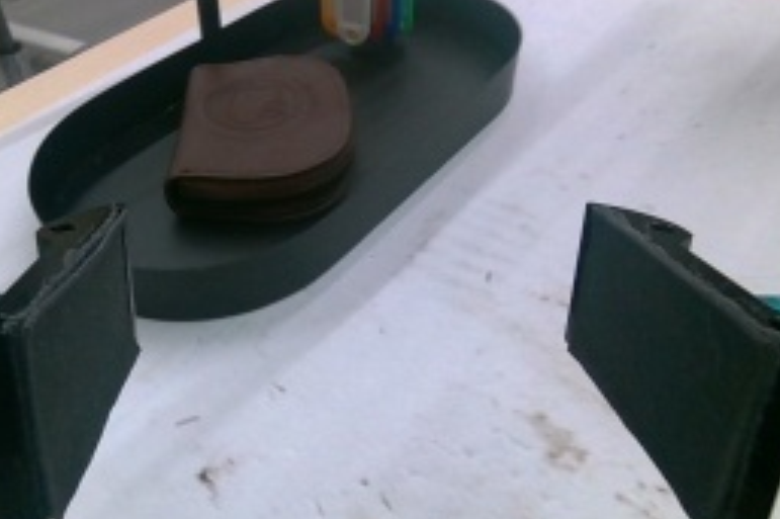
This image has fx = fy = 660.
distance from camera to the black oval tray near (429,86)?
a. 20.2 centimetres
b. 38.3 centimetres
b.

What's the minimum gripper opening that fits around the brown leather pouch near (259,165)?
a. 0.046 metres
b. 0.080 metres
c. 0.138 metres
b.

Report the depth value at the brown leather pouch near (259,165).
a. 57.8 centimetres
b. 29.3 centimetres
b.

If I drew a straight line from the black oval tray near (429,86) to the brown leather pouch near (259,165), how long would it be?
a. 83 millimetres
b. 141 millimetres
b.

